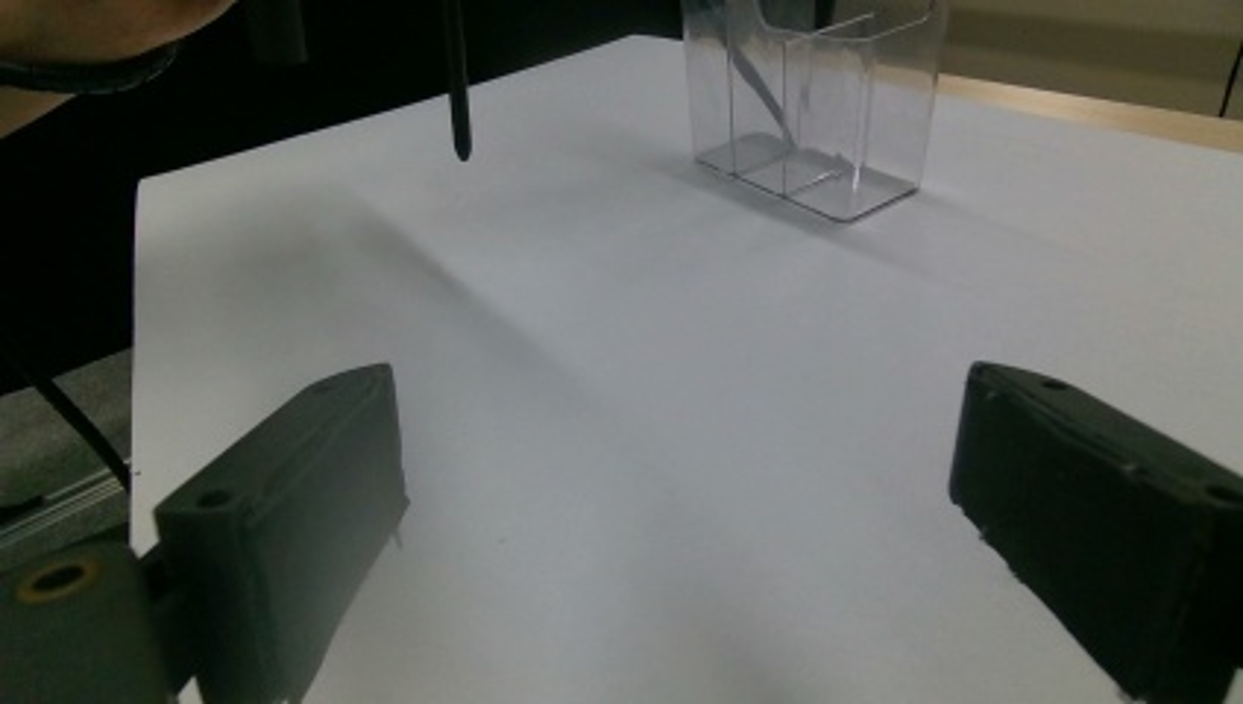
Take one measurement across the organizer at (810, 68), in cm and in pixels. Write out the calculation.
Real size ~ 12.7 cm
Opposite edges: (693, 110), (930, 110)
Apparent size = 930 - 693 = 237 px
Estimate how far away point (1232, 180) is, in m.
0.293
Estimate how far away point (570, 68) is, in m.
0.604
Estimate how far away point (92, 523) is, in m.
1.191
